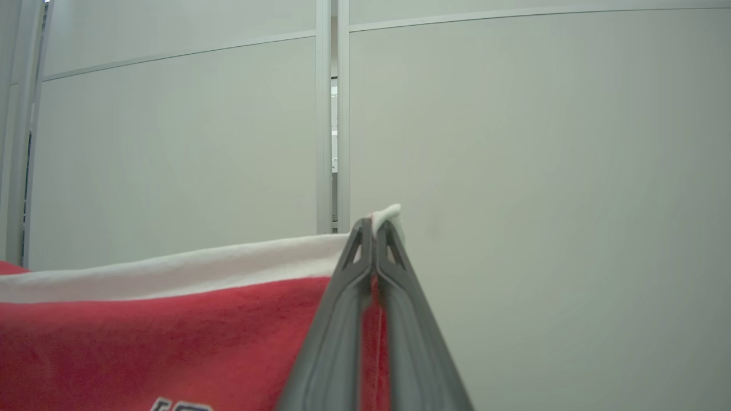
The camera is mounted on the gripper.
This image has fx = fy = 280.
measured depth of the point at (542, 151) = 61 cm.
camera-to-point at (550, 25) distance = 61 cm.
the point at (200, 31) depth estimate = 71 cm.
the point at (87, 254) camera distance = 79 cm.
